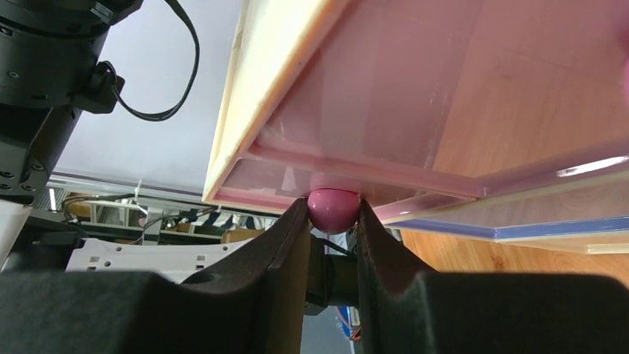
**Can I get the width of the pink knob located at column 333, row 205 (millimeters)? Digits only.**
16

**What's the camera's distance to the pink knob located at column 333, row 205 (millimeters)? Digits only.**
125

